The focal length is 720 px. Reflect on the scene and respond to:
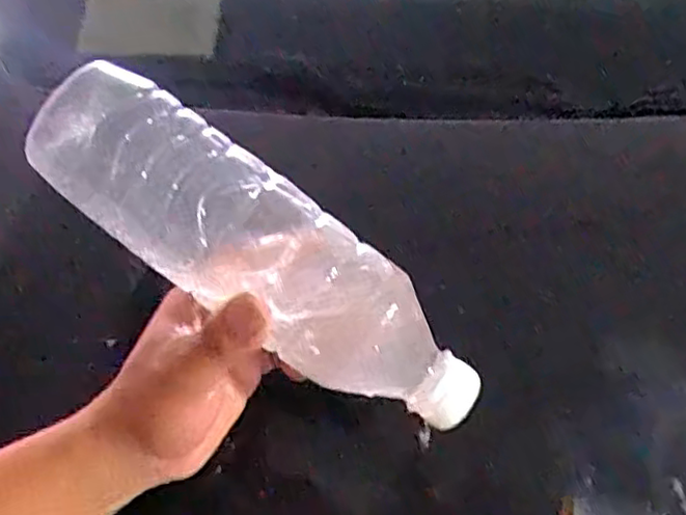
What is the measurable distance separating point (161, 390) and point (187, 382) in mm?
16

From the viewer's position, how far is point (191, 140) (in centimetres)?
32.3

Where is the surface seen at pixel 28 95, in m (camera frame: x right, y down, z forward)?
(-0.163, -0.084, 0.371)

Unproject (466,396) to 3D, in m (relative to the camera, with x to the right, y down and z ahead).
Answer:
(0.058, 0.065, 0.334)

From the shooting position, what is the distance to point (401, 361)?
1.089 ft

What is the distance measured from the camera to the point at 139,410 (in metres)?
0.337

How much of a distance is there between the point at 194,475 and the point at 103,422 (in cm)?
6.0

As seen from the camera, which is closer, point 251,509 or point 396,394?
point 396,394

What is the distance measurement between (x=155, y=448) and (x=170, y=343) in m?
0.049

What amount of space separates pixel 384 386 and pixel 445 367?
1.21 inches

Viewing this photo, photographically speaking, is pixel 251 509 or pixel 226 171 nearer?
pixel 226 171

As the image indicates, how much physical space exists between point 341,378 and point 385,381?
2.0 cm

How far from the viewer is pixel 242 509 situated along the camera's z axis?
1.235 ft

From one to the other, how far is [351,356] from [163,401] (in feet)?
0.294

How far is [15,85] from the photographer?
373 millimetres

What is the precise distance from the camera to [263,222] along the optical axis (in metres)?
0.339

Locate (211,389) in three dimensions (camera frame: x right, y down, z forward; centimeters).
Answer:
(-6.0, 6.1, 32.9)

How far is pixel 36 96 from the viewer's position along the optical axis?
370 mm

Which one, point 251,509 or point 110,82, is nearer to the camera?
point 110,82

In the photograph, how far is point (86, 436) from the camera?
0.342m

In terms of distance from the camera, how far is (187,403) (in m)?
0.328
